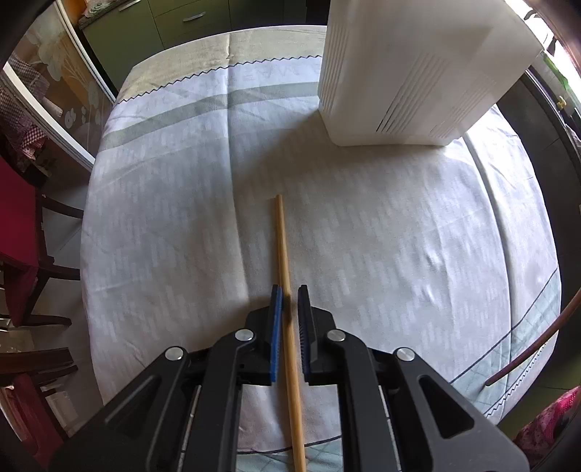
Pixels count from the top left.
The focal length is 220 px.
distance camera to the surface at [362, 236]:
14.2 cm
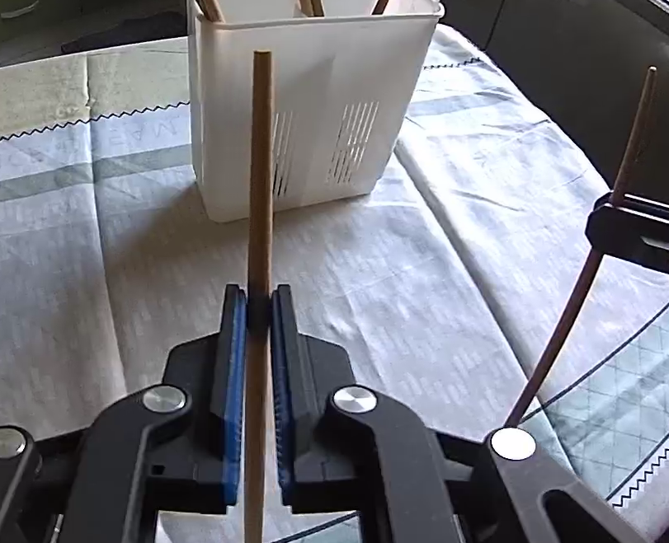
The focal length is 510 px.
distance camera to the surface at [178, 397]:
8.2 cm
